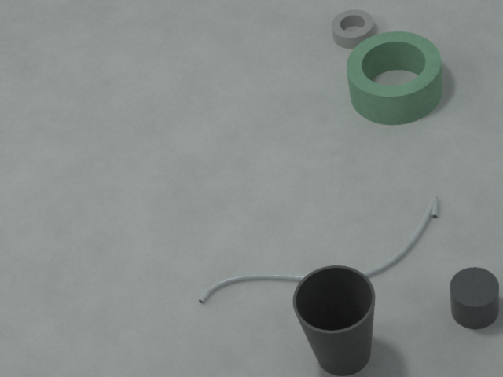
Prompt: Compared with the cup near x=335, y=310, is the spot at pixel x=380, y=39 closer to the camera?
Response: no

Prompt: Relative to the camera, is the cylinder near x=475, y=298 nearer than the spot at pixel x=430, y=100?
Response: yes

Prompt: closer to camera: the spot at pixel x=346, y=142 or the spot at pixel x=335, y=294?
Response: the spot at pixel x=335, y=294

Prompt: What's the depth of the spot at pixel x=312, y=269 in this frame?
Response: 1.27 m

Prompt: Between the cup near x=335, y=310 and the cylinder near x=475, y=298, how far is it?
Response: 0.14 m

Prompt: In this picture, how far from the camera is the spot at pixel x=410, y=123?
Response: 1.39 m

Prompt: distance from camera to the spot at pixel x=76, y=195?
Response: 1.40 m

